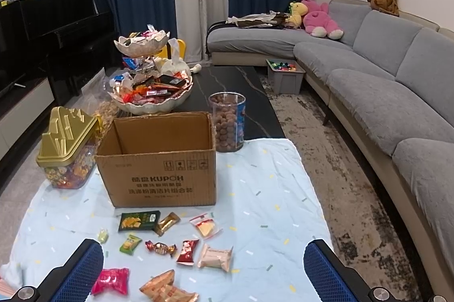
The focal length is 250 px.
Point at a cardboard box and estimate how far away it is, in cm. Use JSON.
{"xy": [160, 163], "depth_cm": 44.8}
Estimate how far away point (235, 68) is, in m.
1.227
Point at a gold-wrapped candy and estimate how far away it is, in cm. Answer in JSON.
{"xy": [166, 223], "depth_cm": 49.3}
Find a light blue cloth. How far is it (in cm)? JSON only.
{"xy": [264, 180], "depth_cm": 58.2}
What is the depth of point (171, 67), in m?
0.999
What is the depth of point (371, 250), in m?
0.796
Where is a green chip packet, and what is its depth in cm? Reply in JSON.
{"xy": [138, 221], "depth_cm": 49.0}
